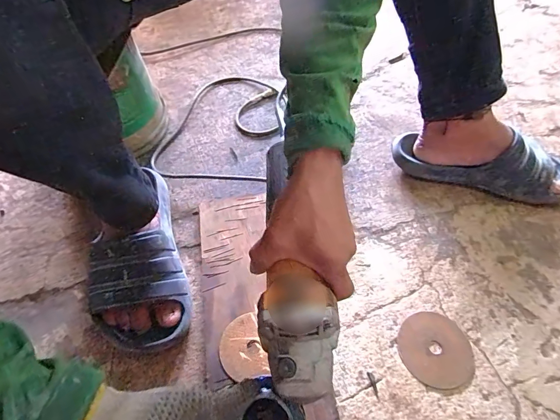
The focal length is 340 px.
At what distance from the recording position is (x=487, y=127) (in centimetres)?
48.6

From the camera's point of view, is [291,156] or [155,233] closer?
[291,156]

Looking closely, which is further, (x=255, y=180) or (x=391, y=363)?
(x=255, y=180)

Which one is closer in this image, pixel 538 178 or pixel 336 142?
pixel 336 142

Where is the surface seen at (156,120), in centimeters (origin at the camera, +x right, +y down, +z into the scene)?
(-22.0, -16.0, 61.2)

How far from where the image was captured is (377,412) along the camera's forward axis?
37.7 centimetres

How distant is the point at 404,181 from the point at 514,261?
0.19 metres

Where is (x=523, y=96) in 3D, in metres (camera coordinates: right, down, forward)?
(0.481, -0.223, 0.676)

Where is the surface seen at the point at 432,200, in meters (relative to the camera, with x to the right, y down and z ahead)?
(0.242, -0.014, 0.544)

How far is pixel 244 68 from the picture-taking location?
74.3 cm

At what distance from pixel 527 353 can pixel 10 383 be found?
1.672ft

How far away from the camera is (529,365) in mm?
402

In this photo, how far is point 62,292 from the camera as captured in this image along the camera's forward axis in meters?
0.46

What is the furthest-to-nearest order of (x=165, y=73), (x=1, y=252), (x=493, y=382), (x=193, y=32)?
(x=193, y=32) > (x=165, y=73) > (x=1, y=252) > (x=493, y=382)

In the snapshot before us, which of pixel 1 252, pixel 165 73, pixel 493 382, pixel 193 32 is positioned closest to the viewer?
pixel 493 382

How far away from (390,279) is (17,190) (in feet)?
1.96

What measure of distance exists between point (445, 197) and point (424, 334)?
0.23 m

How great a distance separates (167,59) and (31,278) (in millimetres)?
534

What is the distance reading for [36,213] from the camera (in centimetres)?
53.2

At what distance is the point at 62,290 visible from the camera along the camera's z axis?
0.46 m

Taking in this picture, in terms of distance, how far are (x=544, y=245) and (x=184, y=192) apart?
547 millimetres

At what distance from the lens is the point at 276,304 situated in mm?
299

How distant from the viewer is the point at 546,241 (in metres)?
0.50
